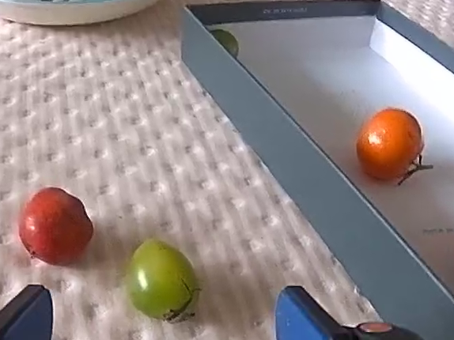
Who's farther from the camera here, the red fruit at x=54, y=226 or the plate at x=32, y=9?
The plate
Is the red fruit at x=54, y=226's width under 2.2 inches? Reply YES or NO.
YES
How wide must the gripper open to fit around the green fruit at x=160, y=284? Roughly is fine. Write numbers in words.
One inch
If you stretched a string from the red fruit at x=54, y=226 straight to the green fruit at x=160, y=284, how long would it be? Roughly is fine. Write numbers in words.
Two inches
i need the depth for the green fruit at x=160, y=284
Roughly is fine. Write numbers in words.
Nine inches
